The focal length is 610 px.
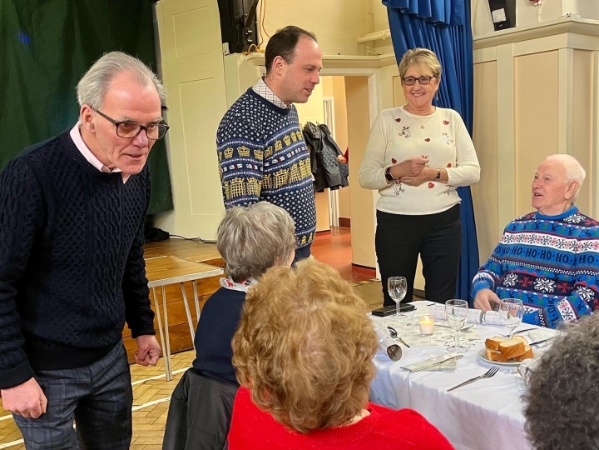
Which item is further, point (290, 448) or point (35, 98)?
point (35, 98)

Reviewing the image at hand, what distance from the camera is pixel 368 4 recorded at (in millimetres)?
5318

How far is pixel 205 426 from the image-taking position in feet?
4.90

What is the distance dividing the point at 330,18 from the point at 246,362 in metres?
4.56

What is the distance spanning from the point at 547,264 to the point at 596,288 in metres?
0.19

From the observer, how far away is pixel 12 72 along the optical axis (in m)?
4.74

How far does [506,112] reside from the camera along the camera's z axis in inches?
169

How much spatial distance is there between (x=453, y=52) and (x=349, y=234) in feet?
14.5

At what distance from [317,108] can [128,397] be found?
6.39 metres

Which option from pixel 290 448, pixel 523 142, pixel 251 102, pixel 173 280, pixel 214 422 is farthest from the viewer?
pixel 523 142

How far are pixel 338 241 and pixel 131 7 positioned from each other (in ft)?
13.2

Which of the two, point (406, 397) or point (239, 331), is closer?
point (239, 331)

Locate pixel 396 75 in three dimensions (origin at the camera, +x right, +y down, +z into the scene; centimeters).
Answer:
(81, -125, 508)

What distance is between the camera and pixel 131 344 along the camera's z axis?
3983mm

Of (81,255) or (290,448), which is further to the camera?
(81,255)

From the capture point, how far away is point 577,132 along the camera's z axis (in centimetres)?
405

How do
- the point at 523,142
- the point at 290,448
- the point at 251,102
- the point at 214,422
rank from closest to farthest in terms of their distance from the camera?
the point at 290,448, the point at 214,422, the point at 251,102, the point at 523,142

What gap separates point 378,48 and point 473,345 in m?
3.97

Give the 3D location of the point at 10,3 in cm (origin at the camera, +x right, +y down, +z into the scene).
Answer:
(-223, -170, 465)

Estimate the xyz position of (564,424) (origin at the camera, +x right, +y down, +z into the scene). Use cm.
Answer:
(35, 26, 80)

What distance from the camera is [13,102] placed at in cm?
476

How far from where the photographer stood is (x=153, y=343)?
1.90 m

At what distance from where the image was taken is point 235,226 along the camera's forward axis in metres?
1.69
